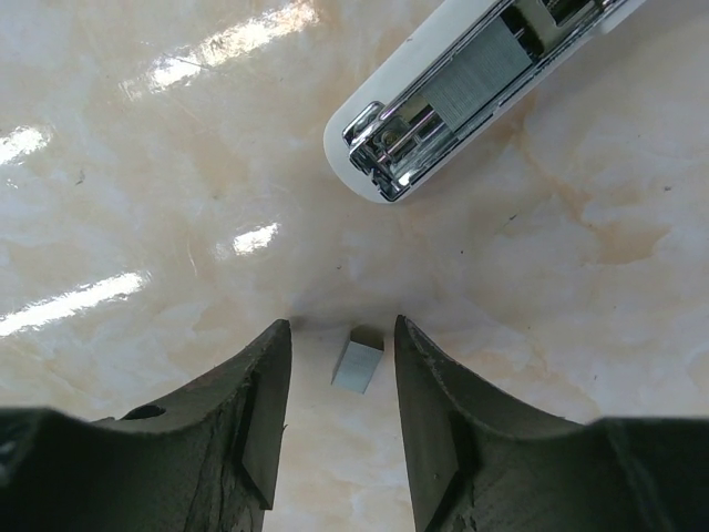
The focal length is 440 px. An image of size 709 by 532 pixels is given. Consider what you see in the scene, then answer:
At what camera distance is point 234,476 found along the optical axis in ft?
0.237

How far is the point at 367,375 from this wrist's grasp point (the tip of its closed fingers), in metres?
0.023

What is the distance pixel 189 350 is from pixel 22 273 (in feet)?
0.204

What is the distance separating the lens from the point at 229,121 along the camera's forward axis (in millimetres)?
121

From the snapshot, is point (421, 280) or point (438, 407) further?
point (421, 280)

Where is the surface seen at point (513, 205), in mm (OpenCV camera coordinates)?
(47, -19, 128)

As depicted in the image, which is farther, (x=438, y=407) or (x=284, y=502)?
(x=284, y=502)

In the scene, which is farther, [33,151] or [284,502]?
[284,502]

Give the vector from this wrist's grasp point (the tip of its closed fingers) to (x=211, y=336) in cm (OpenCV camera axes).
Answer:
(-4.8, 0.4, 0.8)

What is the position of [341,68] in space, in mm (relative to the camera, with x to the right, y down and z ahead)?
(-3, -53, 114)

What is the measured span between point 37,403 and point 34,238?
80 mm

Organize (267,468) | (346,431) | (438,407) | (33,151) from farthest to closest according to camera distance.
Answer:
(346,431) > (33,151) > (267,468) > (438,407)

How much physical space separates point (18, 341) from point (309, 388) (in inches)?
4.42

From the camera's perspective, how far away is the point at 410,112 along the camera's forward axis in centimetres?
9.5

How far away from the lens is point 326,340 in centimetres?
15.5

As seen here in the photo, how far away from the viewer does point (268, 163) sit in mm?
127

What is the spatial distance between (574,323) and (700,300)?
40 mm

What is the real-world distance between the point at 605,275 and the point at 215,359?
13.8cm

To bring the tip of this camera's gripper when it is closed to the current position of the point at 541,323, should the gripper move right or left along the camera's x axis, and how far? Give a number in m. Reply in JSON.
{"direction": "right", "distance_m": 0.067}

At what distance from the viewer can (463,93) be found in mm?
92

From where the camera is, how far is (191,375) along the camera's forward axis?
0.166 metres

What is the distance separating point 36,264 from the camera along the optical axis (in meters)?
0.147

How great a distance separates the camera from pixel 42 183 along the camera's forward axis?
0.133 metres

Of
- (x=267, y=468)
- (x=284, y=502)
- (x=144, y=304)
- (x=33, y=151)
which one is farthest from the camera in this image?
(x=284, y=502)

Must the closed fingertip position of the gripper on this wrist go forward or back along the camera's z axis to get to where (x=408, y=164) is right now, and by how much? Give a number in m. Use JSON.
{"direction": "back", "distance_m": 0.050}

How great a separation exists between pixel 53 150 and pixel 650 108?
0.555 ft

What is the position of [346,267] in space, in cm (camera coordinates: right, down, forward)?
(-0.3, -0.1, 14.1)
